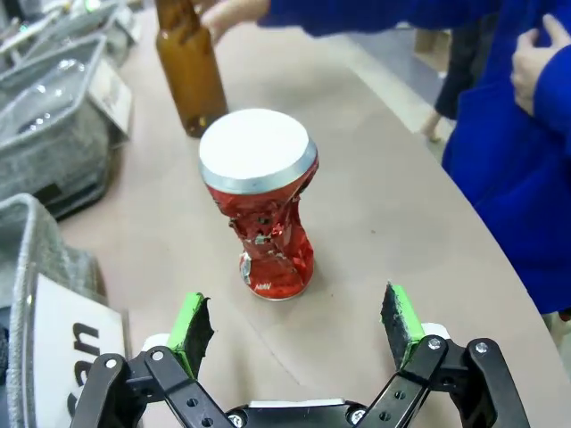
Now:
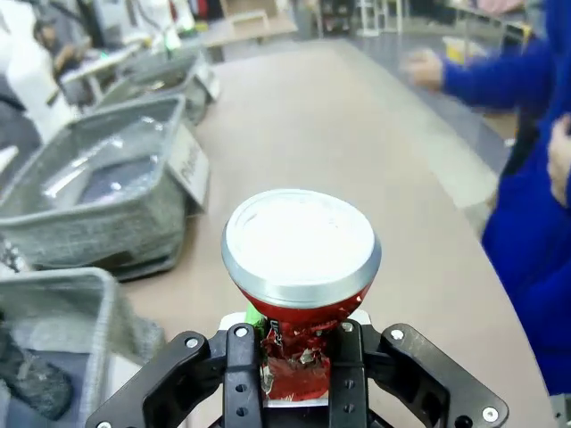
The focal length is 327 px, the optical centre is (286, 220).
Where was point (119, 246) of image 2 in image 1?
[46, 179]
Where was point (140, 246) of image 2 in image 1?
[66, 177]
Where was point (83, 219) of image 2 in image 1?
[8, 156]
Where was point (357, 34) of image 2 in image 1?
out of view
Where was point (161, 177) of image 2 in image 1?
[82, 102]
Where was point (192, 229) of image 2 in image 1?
[117, 157]
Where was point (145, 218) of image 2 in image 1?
[69, 143]
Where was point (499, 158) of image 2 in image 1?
[432, 90]
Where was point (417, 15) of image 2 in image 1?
out of view
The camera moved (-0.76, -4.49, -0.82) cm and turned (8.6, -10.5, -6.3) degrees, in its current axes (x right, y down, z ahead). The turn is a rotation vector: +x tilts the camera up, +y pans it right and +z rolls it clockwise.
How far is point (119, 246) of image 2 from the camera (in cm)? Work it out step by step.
Match in image 1: (46, 179)
Lens distortion: too large to triangulate
Depth by eye ~ 29.0 cm
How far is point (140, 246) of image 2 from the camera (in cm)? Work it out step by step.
Match in image 1: (66, 177)
Lens distortion: too large to triangulate
Depth by eye ~ 30.0 cm
